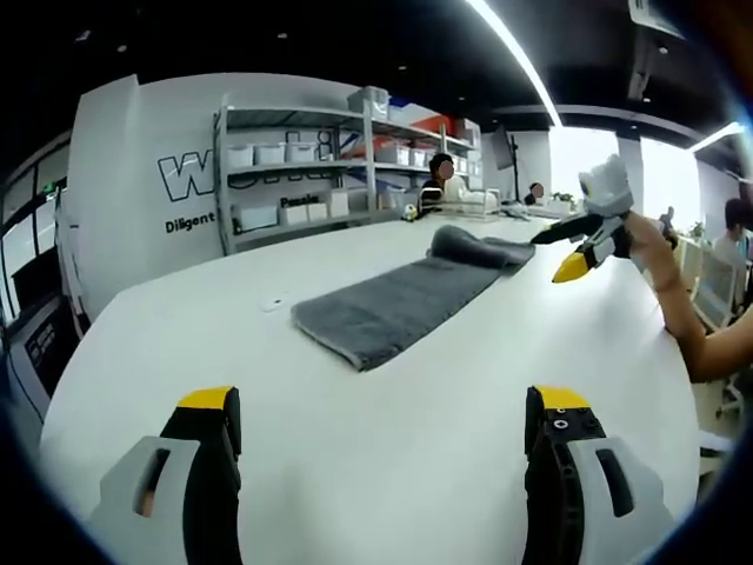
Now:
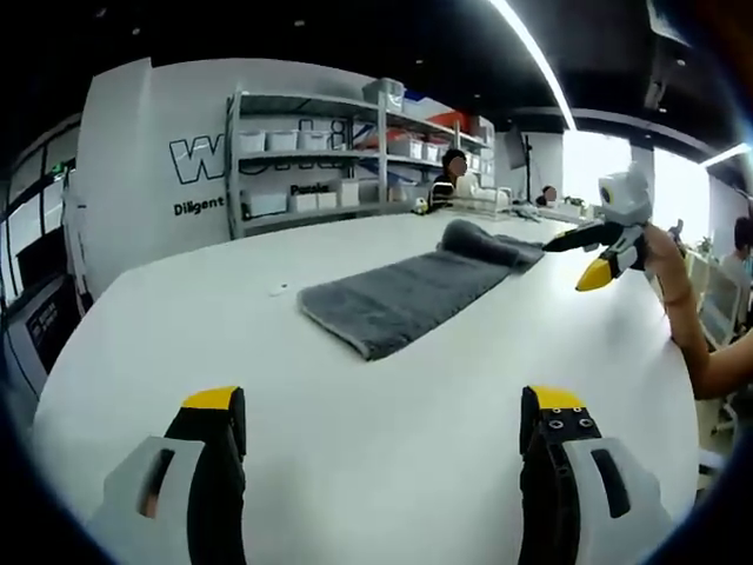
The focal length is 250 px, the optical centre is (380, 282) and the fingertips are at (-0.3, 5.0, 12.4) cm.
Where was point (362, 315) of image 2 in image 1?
[354, 326]
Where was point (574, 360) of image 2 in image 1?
[568, 358]
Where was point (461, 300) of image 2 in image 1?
[452, 306]
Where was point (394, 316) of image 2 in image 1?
[386, 325]
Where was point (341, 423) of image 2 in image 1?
[338, 432]
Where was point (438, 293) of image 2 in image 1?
[429, 300]
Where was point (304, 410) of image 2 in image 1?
[301, 421]
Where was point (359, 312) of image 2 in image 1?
[352, 323]
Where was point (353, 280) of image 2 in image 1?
[345, 292]
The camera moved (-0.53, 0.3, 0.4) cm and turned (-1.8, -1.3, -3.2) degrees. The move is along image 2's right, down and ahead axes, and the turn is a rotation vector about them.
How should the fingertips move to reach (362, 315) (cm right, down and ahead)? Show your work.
In image 1: (354, 326)
Lens distortion: small
Without the rotation = (354, 326) rotated by (1.8, 1.3, 3.2) degrees = (358, 317)
Parallax in x = 358 - 362 = -4 px, too small to triangulate
Depth ≈ 27.9 cm
Right of the camera = (x - centre x) * depth / focal length = (362 - 380) * 27.9 / 250 = -2.0 cm
Down from the camera = (y - centre y) * depth / focal length = (315 - 282) * 27.9 / 250 = 3.7 cm
Offset = (right, down, depth) - fingertips = (-2.0, 3.7, 27.9) - (-0.3, 5.0, 12.4) = (-1.7, -1.3, 15.5) cm
Is that point where the fingertips would close? no
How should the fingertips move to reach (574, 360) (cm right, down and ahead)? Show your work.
In image 1: (568, 358)
Lens distortion: too large to triangulate
Depth ≈ 18.9 cm
Right of the camera ≈ 19.9 cm
Down from the camera ≈ 8.0 cm
Offset = (right, down, depth) - fingertips = (19.9, 8.0, 18.9) - (-0.3, 5.0, 12.4) = (20.2, 3.0, 6.5) cm
Is that point where the fingertips would close? no
